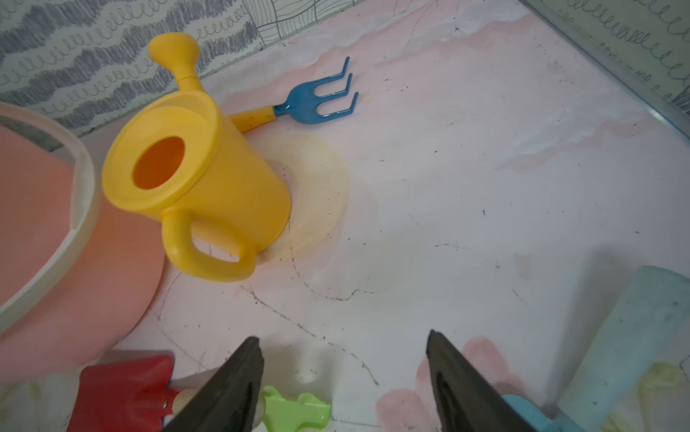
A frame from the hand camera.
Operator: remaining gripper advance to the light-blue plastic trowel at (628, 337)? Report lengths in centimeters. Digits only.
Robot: 3.7
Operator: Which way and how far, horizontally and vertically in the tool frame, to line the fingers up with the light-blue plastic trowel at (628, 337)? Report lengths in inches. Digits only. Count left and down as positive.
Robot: [-6.8, 1.6]
